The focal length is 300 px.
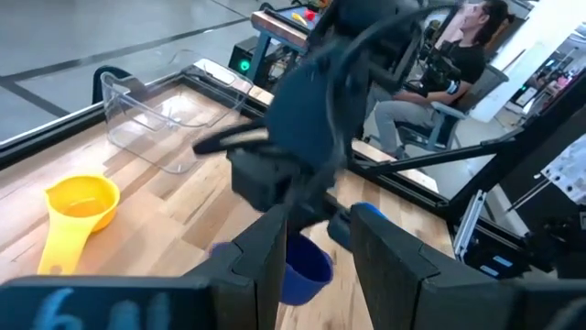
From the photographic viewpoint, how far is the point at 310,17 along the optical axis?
6.654 feet

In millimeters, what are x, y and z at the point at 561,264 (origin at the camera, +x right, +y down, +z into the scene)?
(632, 230, 695)

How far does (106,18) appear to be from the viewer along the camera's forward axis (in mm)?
2713

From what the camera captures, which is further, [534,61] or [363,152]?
[534,61]

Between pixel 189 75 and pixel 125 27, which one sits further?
pixel 125 27

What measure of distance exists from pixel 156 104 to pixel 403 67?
1.736ft

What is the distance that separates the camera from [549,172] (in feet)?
9.322

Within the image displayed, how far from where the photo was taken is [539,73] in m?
4.390

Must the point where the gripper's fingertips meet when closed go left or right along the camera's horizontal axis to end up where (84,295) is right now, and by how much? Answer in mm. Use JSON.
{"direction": "left", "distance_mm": 36}

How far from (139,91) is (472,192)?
0.740 meters

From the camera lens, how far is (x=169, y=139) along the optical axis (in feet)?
1.782

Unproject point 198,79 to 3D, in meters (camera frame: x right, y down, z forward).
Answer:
(-0.235, -0.213, 0.719)

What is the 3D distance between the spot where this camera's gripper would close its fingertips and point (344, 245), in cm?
15.7

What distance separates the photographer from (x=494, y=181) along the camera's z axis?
63.6cm

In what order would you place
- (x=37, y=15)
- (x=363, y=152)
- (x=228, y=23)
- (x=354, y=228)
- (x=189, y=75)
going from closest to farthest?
(x=354, y=228), (x=189, y=75), (x=363, y=152), (x=37, y=15), (x=228, y=23)

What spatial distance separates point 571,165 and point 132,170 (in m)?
3.548

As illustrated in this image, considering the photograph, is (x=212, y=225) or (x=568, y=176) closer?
(x=212, y=225)

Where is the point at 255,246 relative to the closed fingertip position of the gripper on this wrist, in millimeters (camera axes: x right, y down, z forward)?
(-20, 0, -38)

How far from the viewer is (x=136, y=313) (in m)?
0.036

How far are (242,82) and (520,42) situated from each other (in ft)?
16.662

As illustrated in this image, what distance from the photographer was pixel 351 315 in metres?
0.420

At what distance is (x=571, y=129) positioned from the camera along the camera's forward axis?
2.850 m

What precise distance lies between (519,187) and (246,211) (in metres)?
3.526

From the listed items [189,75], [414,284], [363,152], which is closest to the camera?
[414,284]

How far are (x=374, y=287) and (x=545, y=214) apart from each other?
11.097 ft

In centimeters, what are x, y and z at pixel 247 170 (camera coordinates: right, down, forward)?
(-3.8, 0.2, 23.8)

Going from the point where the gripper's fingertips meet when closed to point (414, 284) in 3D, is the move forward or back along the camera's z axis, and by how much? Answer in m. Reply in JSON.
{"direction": "back", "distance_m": 0.048}
